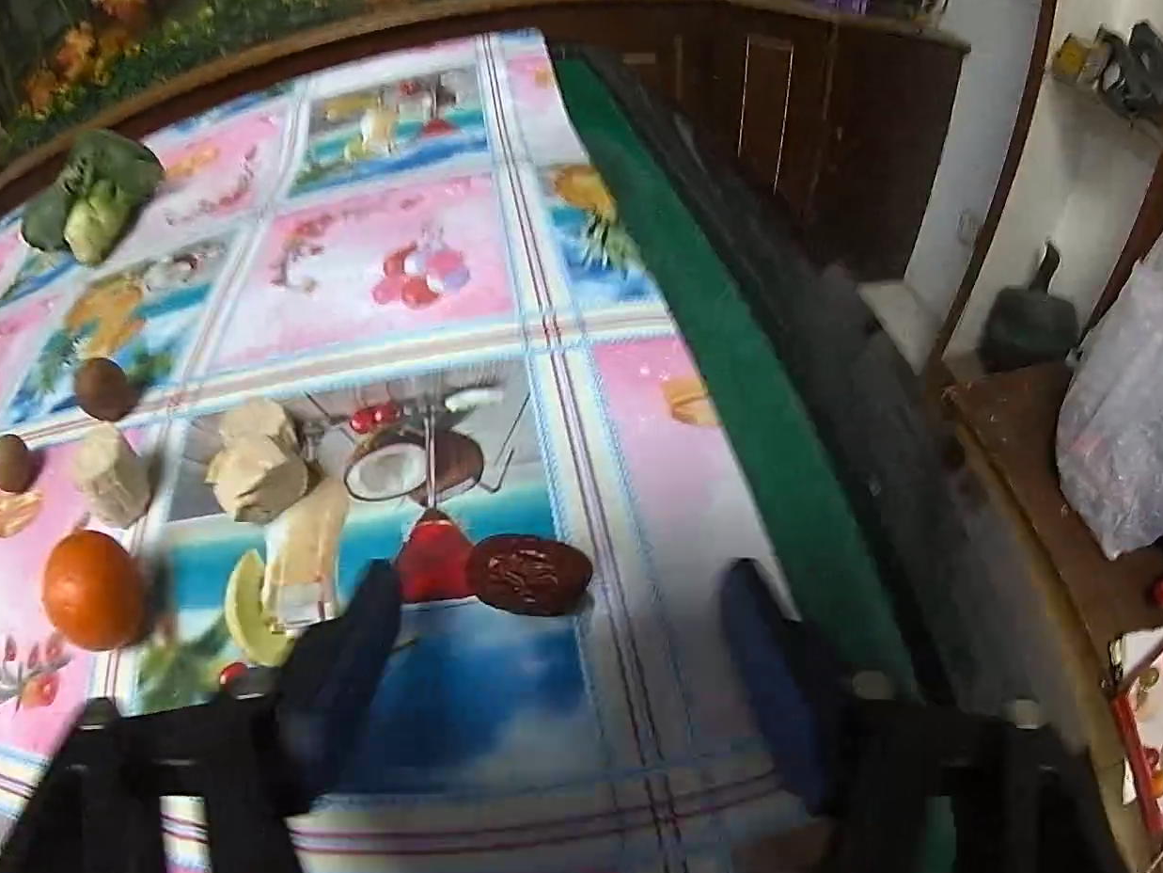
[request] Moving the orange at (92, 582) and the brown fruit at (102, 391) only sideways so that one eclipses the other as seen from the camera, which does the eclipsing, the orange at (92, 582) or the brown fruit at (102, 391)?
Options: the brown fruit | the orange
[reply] the orange
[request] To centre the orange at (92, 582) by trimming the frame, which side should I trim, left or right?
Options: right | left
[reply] right
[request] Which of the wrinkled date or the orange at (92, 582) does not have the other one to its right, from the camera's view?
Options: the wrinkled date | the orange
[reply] the wrinkled date
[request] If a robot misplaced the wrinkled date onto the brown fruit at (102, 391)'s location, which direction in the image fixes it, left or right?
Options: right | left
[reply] right
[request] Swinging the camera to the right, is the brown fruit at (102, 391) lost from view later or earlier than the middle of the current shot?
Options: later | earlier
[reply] earlier
